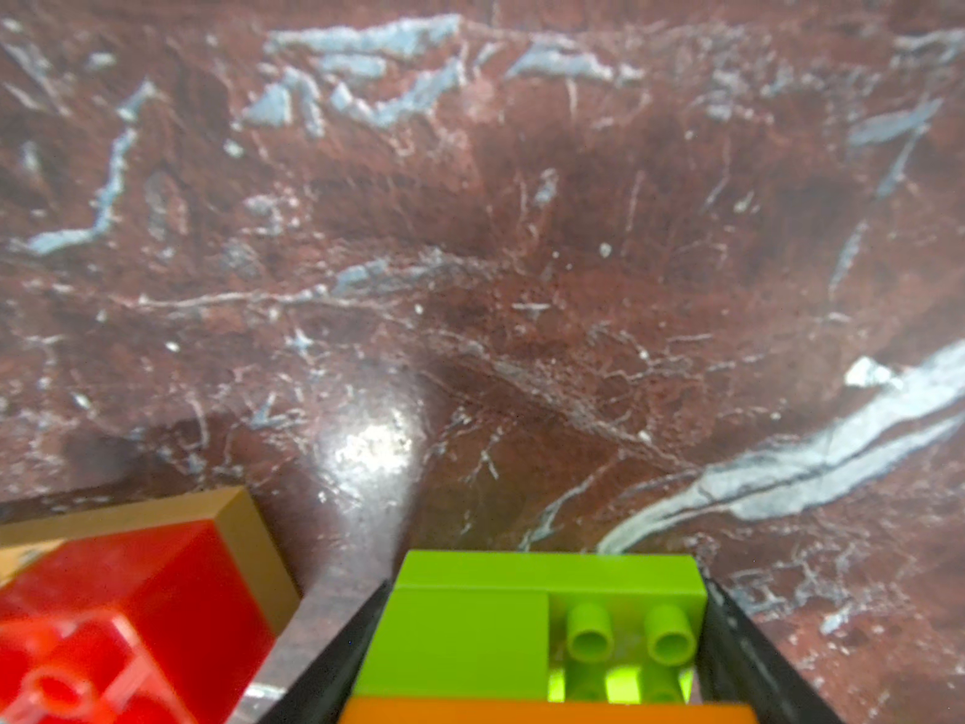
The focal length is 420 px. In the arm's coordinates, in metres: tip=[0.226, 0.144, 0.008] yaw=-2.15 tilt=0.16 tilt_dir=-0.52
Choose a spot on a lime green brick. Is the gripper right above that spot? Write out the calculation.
Lime green brick: at (468, 630)
Spot straight below the gripper: (548, 600)
Offset right in the image ≈ -0.014 m
Offset up in the image ≈ 0.010 m (measured in the arm's xy plane; from this camera angle, the point appears below the landing spot)
Image right, in the arm's axes = (cos(yaw), sin(yaw)) = (cos(-2.15), sin(-2.15)) = (-0.547, -0.837)
Image up, in the arm's axes = (-sin(yaw), cos(yaw)) = (0.837, -0.547)
Move = offset right × image right + offset up × image up = -0.014 × (-0.547, -0.837) + 0.010 × (0.837, -0.547) = (0.016, 0.006) m
Goal = tip + move = (0.226, 0.144) + (0.016, 0.006) = (0.242, 0.150) m
Distance to move = √(0.016² + 0.006²) = 0.017 m
Lined up (within 0.02 m)? 0.017 < 0.02, so yes
